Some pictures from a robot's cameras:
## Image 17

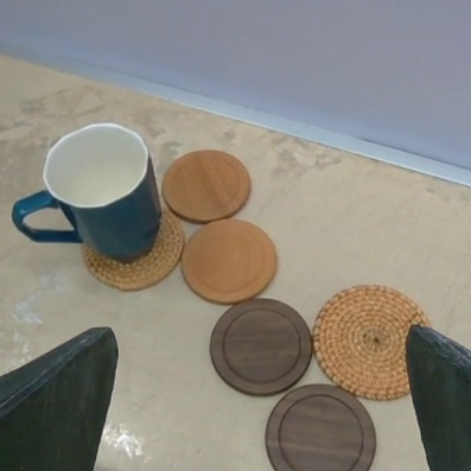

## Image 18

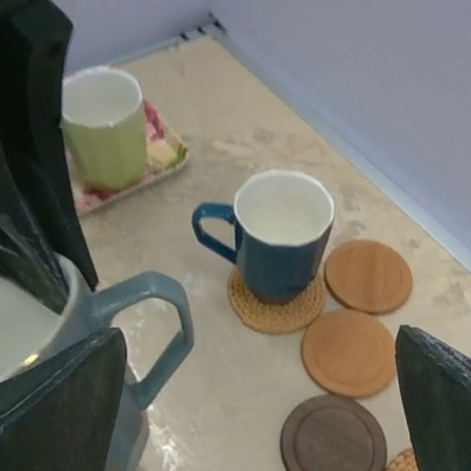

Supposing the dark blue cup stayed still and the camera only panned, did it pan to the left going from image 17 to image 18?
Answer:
yes
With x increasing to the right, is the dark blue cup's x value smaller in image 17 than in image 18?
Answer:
yes
